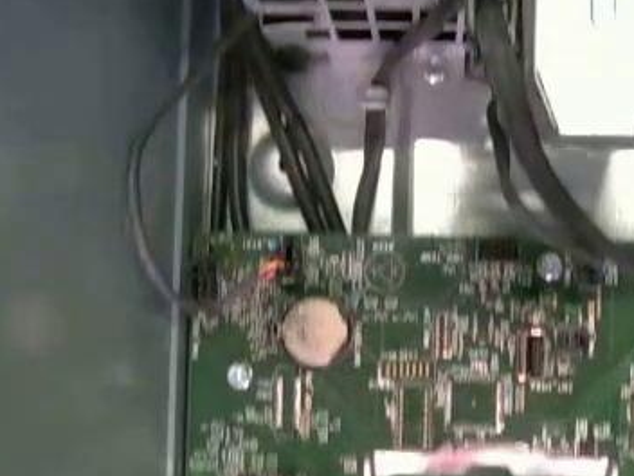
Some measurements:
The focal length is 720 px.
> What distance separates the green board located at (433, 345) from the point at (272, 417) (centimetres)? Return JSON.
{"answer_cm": 5.4}
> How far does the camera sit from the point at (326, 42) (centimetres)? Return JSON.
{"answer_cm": 23.8}
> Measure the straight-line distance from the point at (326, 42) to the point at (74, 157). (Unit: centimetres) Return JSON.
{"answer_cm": 10.3}
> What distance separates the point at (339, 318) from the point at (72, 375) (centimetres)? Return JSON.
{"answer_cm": 8.0}
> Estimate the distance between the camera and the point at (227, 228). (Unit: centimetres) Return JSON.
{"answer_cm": 24.3}
